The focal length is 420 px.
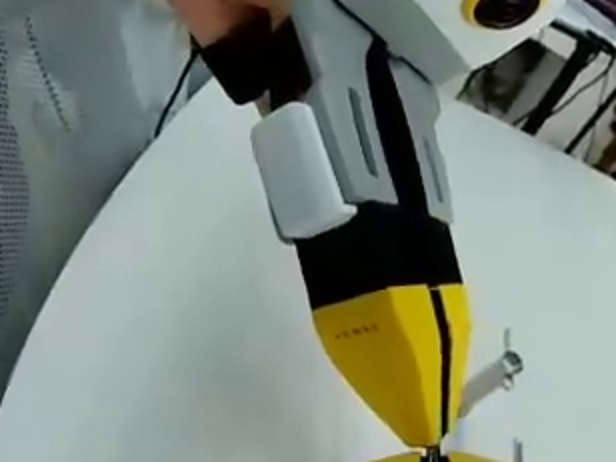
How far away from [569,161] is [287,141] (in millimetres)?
573

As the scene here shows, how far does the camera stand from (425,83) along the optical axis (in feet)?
0.513

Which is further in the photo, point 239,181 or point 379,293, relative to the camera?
point 239,181

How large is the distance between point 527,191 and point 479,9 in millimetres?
373

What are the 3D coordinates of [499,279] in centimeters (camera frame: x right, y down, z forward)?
(15.6, 3.9, 32.1)

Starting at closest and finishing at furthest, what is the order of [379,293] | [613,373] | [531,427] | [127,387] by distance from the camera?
1. [379,293]
2. [127,387]
3. [531,427]
4. [613,373]

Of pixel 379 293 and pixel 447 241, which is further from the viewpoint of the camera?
pixel 447 241

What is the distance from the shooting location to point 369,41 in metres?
0.123

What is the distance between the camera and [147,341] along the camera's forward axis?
8.80 inches

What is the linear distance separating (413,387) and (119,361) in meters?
0.178

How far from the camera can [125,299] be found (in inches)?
9.33

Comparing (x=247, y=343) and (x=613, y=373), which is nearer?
(x=247, y=343)

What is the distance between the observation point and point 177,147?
1.098ft

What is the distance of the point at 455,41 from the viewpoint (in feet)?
0.425

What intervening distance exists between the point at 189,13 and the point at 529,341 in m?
0.306

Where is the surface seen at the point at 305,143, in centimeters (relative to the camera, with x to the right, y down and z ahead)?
(-0.1, -2.0, 9.6)

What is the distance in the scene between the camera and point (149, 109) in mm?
342

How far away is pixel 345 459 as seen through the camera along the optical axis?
0.663 ft

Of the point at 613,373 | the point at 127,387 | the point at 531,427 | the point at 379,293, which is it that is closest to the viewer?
the point at 379,293

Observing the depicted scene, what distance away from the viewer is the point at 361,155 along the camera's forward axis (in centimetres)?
10.2

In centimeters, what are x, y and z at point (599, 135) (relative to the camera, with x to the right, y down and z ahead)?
(148.0, -54.6, 179.6)

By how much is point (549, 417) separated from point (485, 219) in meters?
0.194

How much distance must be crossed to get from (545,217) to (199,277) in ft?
1.165
